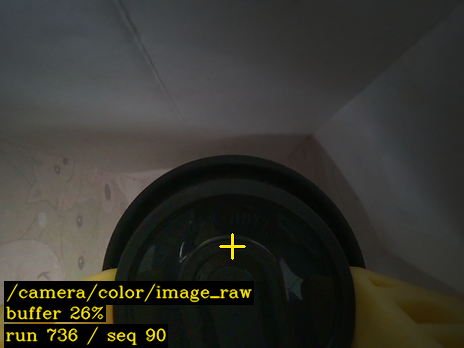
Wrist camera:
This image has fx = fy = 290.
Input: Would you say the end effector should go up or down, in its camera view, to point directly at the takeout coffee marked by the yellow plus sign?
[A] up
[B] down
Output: [A] up
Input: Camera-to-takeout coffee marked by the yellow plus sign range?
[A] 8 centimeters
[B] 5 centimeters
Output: [A] 8 centimeters
